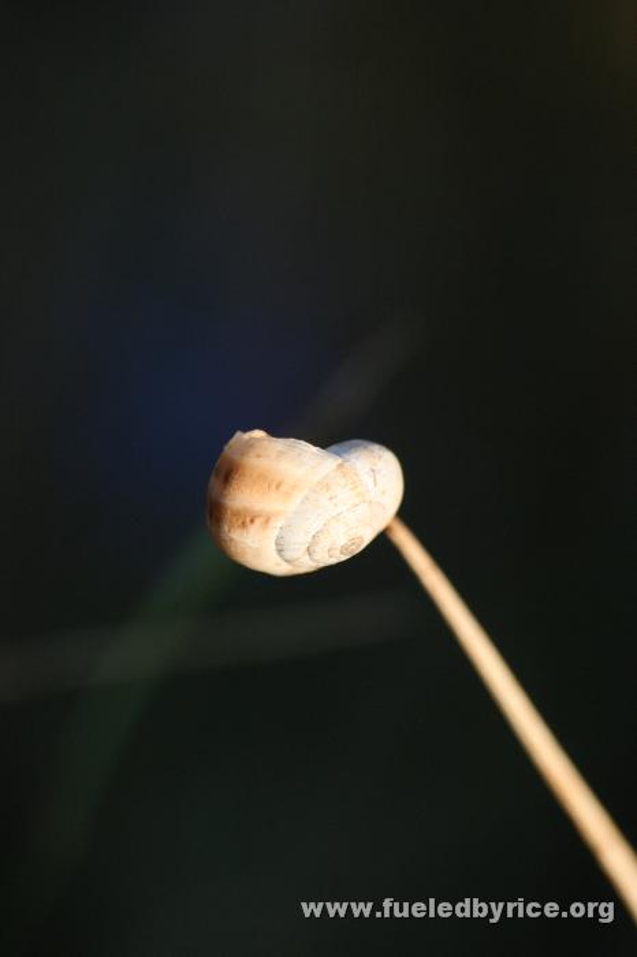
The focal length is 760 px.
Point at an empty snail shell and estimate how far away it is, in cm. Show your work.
Pixel: (300, 501)
Endpoints: (208, 510), (402, 491)
Apparent span = √((402 − 208)² + (510 − 491)²) = 195 px
Real span ≈ 1.3 cm
Distance = focal length × real span / apparent span = 760 × 1.3 / 195 = 5.1 cm
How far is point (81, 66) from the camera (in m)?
0.067
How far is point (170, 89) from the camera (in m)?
0.070
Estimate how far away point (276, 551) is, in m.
0.051
